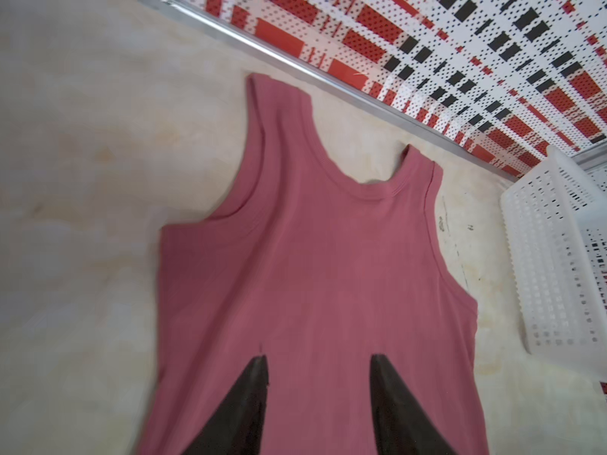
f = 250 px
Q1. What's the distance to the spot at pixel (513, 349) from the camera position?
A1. It's 352 mm away.

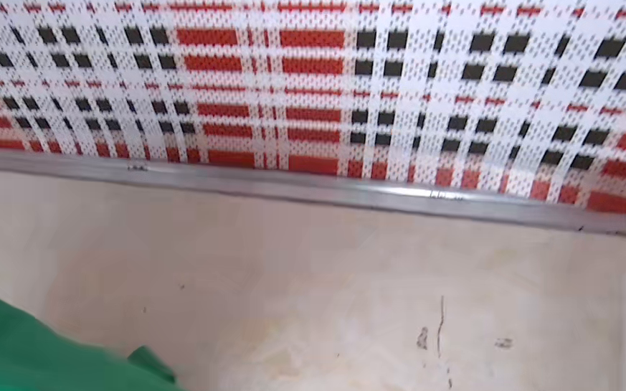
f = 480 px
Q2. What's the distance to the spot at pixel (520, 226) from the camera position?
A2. It's 577 mm away.

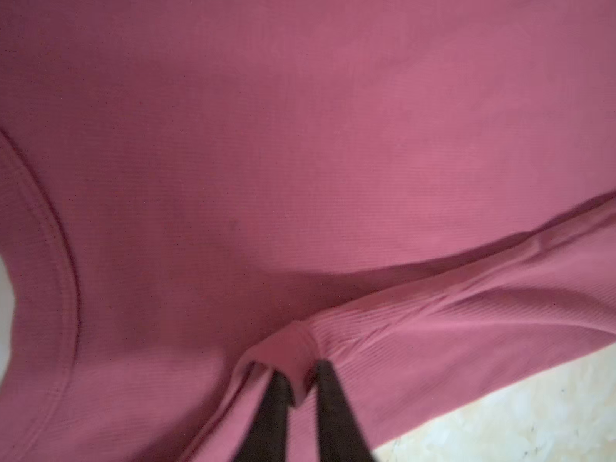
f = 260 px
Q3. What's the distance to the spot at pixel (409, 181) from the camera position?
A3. It's 125 mm away.

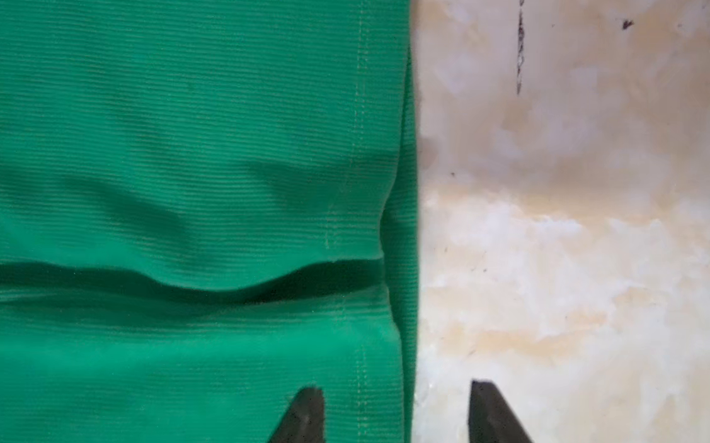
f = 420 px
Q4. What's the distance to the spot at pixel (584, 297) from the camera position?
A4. It's 149 mm away.

